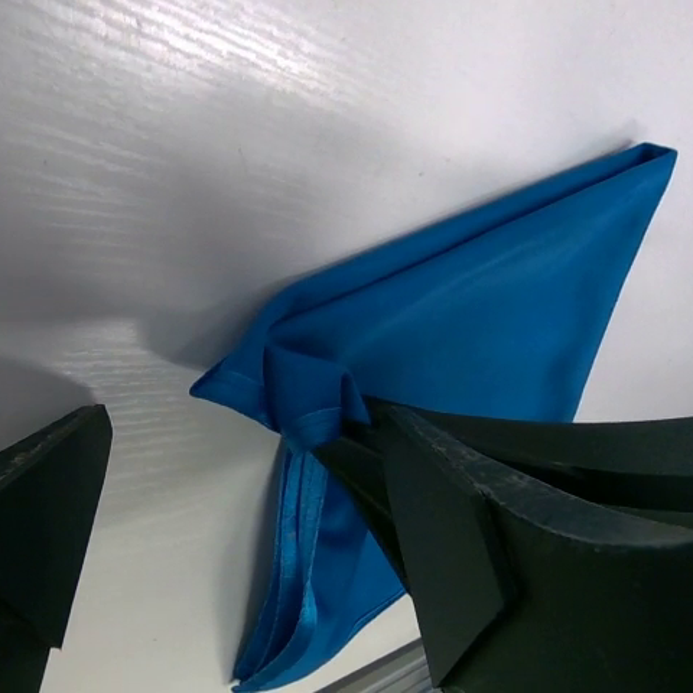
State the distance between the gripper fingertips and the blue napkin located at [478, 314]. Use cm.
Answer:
11.9
